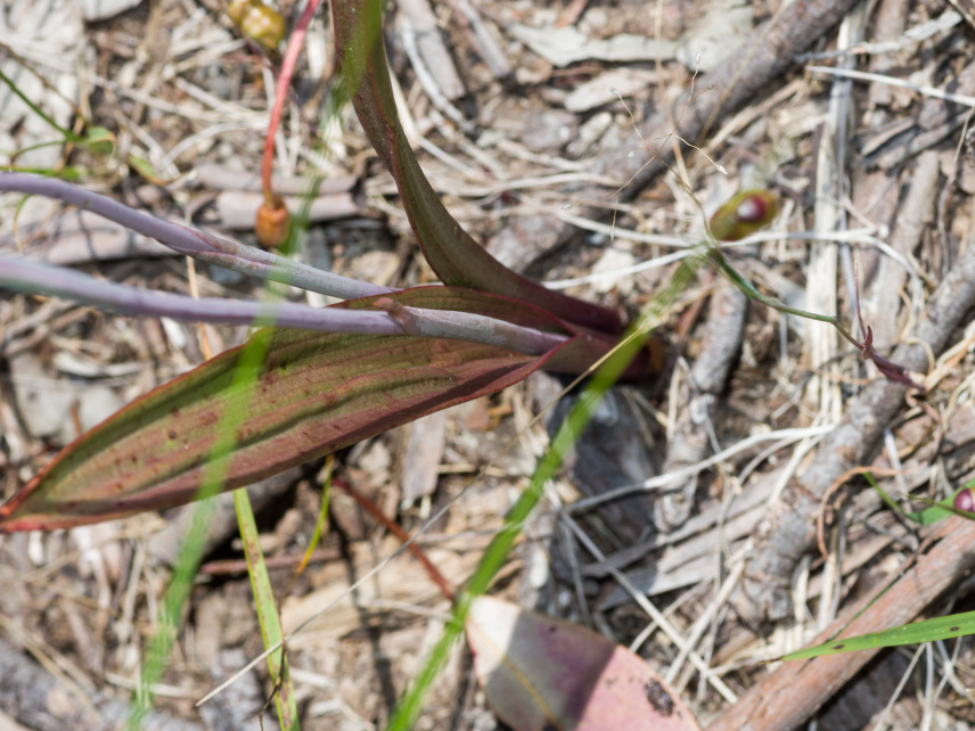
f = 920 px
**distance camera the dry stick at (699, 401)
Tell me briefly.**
Around 146 mm.

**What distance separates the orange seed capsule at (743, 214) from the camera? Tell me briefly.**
141 mm.

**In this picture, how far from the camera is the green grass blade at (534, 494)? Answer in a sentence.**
It's 120 mm away.

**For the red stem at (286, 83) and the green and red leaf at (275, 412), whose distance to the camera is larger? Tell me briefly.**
Farther: the red stem

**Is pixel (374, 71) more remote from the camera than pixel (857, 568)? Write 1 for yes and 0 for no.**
0

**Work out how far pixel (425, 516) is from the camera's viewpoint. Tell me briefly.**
Approximately 162 mm.

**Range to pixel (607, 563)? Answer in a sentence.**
Pixel (607, 563) sits about 150 mm away.

